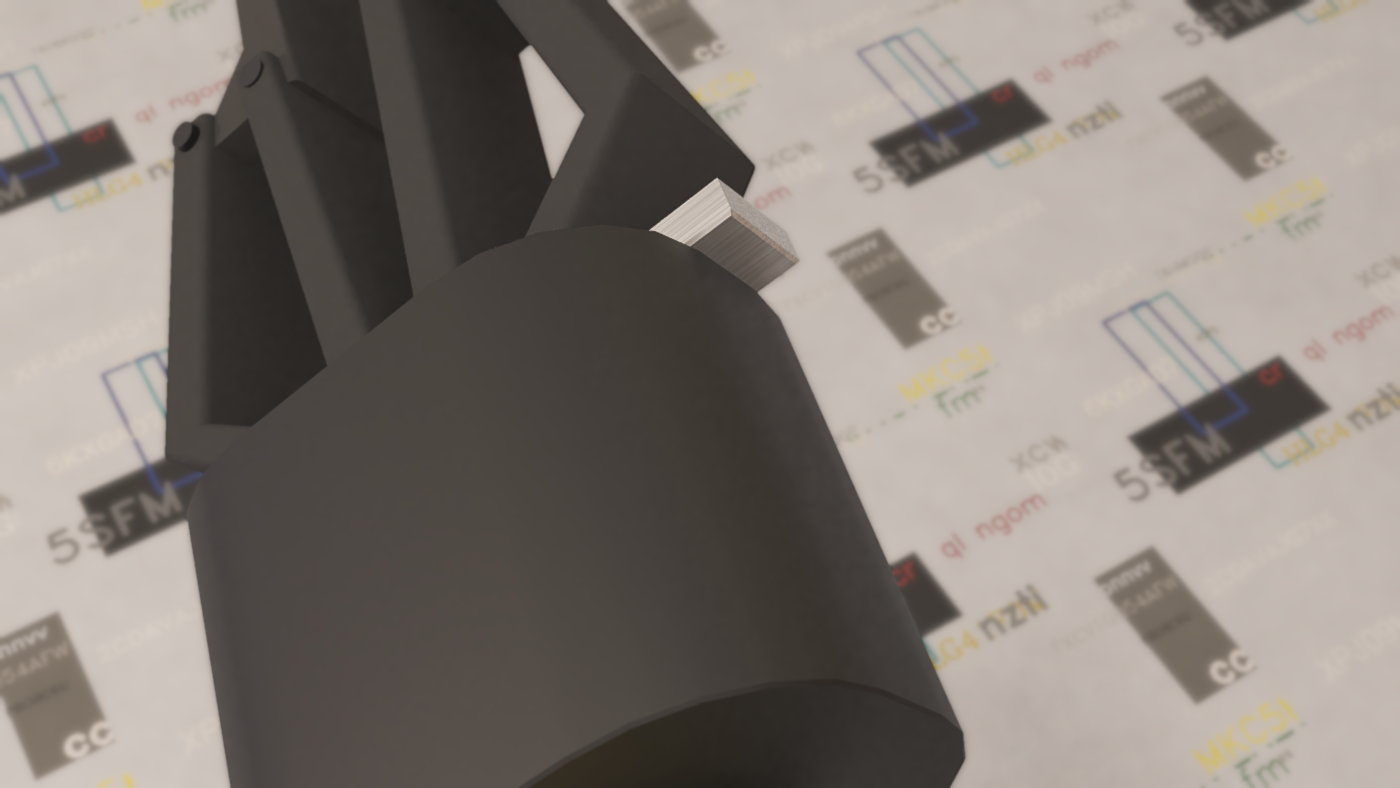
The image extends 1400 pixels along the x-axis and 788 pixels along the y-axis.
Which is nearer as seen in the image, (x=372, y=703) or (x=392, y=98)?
(x=372, y=703)

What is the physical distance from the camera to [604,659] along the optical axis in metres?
0.161

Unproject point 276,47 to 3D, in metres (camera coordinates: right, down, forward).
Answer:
(-0.063, -0.051, 0.257)

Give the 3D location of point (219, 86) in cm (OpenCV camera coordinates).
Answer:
(-40.2, -25.7, 144.9)

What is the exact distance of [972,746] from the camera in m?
1.124

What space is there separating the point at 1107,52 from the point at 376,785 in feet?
4.636

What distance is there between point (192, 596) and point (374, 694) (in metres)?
1.054

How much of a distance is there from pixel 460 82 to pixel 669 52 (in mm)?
1264

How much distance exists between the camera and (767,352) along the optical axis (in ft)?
0.656

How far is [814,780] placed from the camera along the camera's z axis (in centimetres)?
17.9

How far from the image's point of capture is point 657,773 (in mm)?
166

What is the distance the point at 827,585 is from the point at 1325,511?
114.3 cm

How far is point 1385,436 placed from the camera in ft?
4.158

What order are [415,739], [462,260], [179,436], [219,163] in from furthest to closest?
1. [219,163]
2. [179,436]
3. [462,260]
4. [415,739]

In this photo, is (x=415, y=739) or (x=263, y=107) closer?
(x=415, y=739)

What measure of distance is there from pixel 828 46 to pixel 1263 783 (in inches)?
27.97

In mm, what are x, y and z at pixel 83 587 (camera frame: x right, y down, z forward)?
(-419, 132, 1179)

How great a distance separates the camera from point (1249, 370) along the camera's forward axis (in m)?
1.299

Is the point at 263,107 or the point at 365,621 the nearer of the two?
the point at 365,621

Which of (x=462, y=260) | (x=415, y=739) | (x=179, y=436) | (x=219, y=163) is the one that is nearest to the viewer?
(x=415, y=739)

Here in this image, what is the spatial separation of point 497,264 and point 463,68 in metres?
0.065

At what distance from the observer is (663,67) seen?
237 millimetres

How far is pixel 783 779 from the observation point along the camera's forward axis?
17.6 centimetres
